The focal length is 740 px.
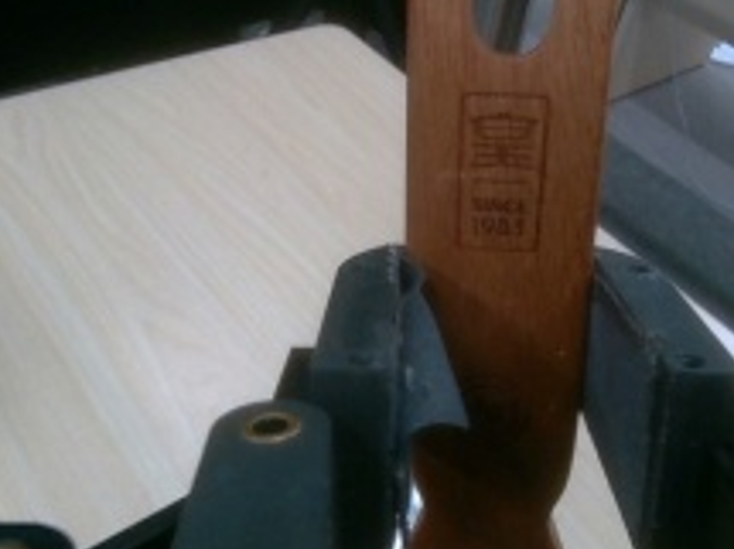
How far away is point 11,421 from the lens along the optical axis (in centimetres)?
43.6

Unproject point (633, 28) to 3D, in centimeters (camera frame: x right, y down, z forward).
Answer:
(76.9, -70.9, 206.7)

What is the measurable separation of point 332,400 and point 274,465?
11 mm

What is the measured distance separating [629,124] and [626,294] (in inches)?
90.03

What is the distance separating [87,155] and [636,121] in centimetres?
195.4

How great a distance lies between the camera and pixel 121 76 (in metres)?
0.675

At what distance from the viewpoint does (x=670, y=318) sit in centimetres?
8.2

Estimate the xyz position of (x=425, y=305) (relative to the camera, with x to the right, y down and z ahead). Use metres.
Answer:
(0.007, 0.004, 0.093)

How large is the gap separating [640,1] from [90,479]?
1.976 meters

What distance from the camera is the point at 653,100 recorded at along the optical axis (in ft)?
7.545

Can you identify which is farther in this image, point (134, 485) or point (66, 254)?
point (66, 254)

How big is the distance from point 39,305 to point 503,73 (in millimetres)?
464

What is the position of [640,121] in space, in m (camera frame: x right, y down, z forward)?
(0.840, -0.471, 2.208)

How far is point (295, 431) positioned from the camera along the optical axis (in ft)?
0.231

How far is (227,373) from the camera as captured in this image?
473mm

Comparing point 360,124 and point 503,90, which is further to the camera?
point 360,124

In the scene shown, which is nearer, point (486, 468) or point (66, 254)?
point (486, 468)

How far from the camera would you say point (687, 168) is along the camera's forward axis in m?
2.072

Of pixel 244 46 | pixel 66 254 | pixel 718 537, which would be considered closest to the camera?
pixel 718 537

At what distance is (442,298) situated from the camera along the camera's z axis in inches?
3.82

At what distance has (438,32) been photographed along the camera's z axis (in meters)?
0.090

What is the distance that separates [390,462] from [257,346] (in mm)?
420

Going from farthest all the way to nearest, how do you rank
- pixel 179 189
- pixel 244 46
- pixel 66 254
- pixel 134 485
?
1. pixel 244 46
2. pixel 179 189
3. pixel 66 254
4. pixel 134 485
